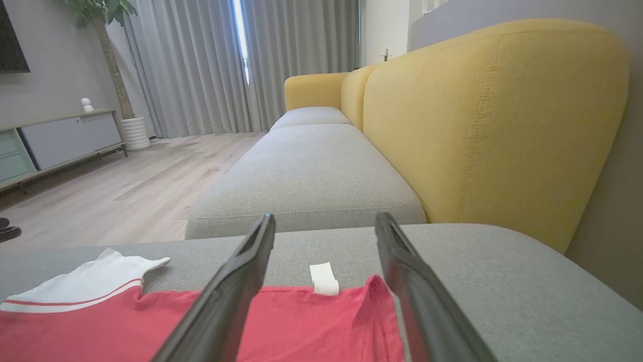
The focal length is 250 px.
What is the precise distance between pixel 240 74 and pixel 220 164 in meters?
1.755

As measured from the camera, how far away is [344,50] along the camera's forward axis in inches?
122.97

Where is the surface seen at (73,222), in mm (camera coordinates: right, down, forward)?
(-1327, 116, 1273)

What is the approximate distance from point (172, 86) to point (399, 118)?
140.65 inches

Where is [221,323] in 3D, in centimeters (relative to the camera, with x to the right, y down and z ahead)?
(-2.6, 3.1, 6.3)

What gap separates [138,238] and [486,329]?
4.301 ft

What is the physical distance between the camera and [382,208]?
0.533 meters

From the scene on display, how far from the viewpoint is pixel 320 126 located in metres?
1.335

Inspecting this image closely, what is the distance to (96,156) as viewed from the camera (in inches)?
101.84

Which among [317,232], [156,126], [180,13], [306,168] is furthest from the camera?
[156,126]

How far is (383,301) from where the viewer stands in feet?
0.774

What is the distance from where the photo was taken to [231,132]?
3.487 m

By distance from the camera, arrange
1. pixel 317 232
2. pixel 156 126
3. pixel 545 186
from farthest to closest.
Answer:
pixel 156 126 > pixel 545 186 > pixel 317 232

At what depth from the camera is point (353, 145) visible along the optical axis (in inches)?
36.97

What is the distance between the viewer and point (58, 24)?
211.5 centimetres

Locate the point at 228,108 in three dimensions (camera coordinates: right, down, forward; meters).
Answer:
(-1.278, -1.278, 3.387)

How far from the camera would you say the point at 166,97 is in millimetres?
3297

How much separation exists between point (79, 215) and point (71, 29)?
88.52 inches

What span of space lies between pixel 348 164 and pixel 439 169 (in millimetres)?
255

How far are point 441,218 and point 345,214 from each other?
0.705 feet

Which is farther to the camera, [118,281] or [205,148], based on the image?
[205,148]

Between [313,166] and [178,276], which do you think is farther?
[313,166]
